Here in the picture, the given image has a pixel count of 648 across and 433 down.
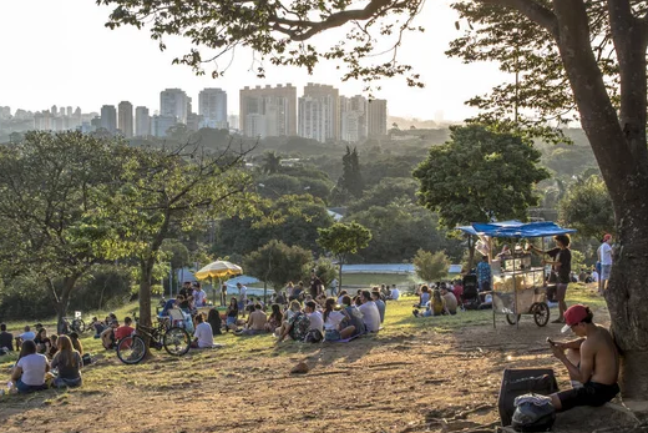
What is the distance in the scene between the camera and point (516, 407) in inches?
296

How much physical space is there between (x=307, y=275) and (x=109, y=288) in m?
9.89

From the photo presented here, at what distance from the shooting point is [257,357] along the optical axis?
15406 mm

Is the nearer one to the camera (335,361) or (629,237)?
(629,237)

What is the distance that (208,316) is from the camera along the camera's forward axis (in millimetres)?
21228

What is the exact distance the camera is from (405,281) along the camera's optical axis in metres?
52.4

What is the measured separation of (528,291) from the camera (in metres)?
14.9

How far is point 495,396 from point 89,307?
35410 mm

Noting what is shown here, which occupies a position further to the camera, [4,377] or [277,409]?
[4,377]

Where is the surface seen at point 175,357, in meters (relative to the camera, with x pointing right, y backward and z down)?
(-2.81, -16.49, 2.65)

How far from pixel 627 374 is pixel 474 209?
21588 millimetres

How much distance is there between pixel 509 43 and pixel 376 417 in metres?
6.54

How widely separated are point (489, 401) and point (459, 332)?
21.6 feet

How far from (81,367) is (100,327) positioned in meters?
10.9

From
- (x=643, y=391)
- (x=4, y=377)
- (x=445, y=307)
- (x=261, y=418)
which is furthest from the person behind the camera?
(x=445, y=307)

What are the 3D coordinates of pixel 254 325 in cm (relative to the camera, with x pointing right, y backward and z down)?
(-161, -2041, 252)

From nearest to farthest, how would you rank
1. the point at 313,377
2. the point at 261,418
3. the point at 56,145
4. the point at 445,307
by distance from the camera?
the point at 261,418 < the point at 313,377 < the point at 445,307 < the point at 56,145

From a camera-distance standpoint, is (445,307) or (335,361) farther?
(445,307)

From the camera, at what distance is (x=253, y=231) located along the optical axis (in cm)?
6128

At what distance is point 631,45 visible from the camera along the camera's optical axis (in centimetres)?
858

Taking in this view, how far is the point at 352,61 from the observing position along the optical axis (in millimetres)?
10945

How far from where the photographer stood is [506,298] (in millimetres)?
14959

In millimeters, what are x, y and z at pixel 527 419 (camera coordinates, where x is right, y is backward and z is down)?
(1718, -7429, 1713)
